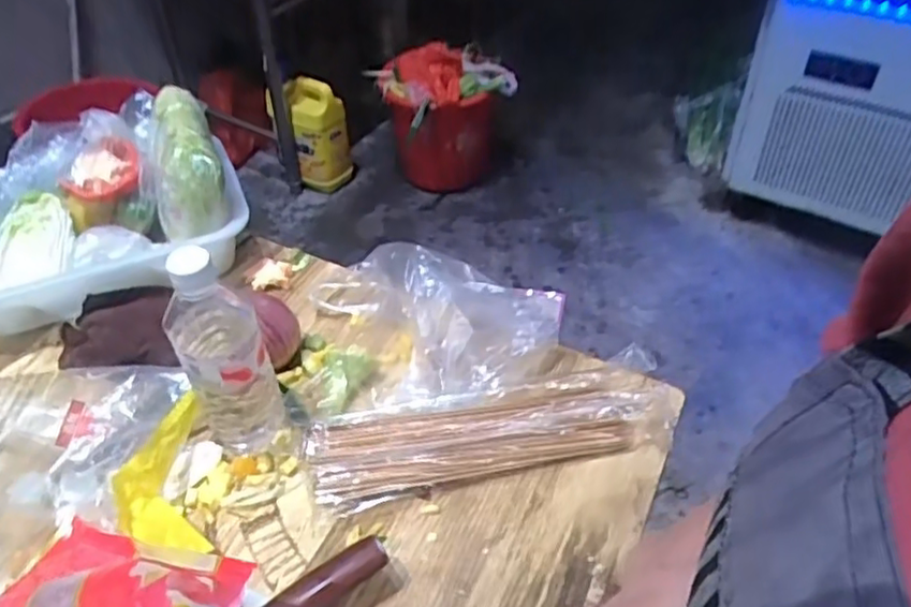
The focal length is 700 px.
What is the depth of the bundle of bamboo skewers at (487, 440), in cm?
65.3
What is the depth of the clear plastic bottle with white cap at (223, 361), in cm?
56.5
